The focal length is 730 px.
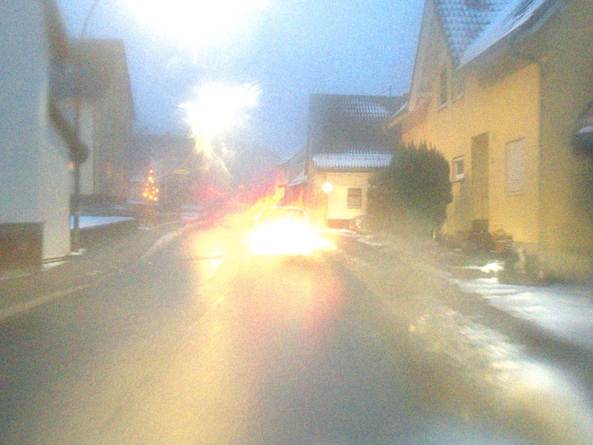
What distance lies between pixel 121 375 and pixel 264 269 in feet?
34.3

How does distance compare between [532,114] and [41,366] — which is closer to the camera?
[41,366]

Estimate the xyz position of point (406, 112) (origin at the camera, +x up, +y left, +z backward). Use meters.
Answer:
(3.70, -3.90, -25.66)

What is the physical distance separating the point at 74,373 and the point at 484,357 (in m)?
3.91

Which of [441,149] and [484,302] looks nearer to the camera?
[484,302]

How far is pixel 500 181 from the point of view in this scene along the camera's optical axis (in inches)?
686

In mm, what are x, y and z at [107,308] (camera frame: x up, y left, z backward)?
(-1200, 2749, -10676)

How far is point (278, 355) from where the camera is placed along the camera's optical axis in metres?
7.40

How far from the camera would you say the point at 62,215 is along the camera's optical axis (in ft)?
55.6

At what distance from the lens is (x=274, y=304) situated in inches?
670

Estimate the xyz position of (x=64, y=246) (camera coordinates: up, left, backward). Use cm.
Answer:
(-54, 542, -1711)

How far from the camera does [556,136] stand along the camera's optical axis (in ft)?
47.0

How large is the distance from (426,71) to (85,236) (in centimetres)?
1183

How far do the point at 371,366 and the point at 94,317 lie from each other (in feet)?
14.7

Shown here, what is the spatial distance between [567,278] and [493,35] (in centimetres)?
691

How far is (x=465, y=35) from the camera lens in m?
19.7

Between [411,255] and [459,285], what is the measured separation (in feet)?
19.5

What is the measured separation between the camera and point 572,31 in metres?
14.3

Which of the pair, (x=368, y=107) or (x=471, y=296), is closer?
(x=471, y=296)

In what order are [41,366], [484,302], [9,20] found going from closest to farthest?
1. [41,366]
2. [484,302]
3. [9,20]

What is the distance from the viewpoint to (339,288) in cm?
3769

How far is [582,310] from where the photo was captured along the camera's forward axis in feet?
34.1

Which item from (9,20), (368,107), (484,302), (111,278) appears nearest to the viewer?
(484,302)
